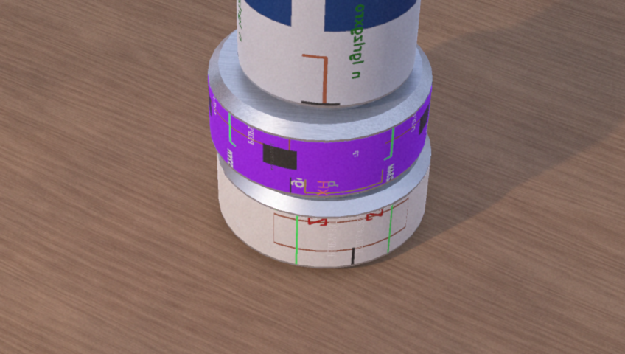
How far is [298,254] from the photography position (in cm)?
45.6

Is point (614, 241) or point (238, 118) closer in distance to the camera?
point (238, 118)

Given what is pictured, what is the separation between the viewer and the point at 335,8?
394mm

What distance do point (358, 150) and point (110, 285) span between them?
0.363 feet

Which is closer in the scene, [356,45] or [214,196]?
[356,45]

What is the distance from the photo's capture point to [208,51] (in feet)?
1.885

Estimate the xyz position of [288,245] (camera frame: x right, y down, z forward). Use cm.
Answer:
(-0.9, 2.6, 45.4)

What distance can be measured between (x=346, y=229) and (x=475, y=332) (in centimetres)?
6.1

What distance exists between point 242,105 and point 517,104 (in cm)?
16.9

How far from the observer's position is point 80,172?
19.88 inches

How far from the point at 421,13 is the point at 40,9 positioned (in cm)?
19.2

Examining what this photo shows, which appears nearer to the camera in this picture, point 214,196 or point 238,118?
point 238,118

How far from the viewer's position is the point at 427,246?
47.5 cm

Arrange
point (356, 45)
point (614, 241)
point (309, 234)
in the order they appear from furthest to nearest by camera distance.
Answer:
point (614, 241) > point (309, 234) > point (356, 45)

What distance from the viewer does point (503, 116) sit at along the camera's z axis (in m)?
0.541

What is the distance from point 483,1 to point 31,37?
229mm

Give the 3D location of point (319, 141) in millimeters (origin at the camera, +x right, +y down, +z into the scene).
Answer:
(2, -12, 420)

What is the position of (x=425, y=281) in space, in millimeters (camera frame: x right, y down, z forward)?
(44, 40, 461)

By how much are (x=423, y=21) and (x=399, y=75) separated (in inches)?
7.05

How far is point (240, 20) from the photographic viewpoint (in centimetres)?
42.4

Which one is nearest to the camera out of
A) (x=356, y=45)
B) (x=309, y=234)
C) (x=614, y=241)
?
(x=356, y=45)

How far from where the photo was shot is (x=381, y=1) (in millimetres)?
398

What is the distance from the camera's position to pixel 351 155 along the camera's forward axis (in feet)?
1.398
